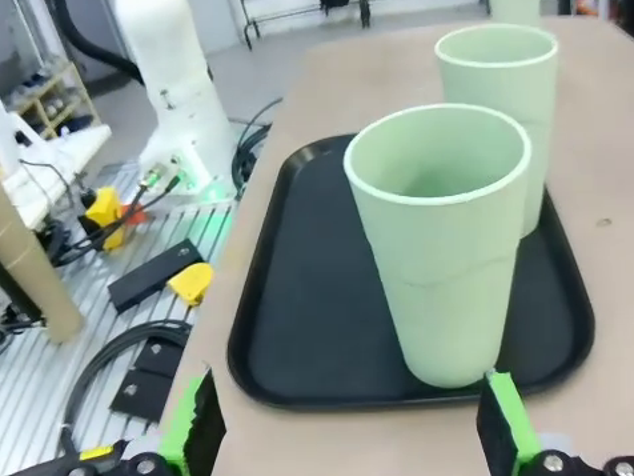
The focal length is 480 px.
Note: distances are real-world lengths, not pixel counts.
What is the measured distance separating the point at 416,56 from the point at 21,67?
3.520 m

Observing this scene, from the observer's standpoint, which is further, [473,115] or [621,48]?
[621,48]

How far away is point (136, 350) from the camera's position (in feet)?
1.941

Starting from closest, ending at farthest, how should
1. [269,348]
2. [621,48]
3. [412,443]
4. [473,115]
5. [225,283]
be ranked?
[473,115] → [412,443] → [269,348] → [225,283] → [621,48]

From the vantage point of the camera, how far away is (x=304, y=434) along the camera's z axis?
29.6 centimetres

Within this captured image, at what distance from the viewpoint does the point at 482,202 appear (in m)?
0.184

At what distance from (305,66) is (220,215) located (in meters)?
0.290

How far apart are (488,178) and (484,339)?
0.091m

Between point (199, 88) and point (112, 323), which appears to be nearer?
point (112, 323)

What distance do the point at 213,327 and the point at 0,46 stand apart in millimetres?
3587

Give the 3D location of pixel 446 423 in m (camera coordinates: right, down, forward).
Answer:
(0.080, 0.114, 0.276)

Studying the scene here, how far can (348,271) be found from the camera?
396mm

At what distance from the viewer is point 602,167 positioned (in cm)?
41.9

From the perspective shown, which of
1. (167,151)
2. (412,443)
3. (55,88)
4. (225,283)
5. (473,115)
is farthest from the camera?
(55,88)

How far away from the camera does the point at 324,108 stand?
64.5cm

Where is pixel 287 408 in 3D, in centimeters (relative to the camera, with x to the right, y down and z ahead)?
(-2.0, 11.1, 30.3)

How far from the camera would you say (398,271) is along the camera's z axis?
0.225 metres

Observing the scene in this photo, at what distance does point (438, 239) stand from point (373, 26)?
381.5 centimetres

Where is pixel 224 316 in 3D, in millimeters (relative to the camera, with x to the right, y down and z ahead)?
(-77, 65, 393)

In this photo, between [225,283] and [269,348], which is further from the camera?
[225,283]

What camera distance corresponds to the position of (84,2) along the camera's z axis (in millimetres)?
3974

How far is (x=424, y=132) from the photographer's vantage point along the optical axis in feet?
0.819

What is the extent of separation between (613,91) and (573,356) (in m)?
0.428
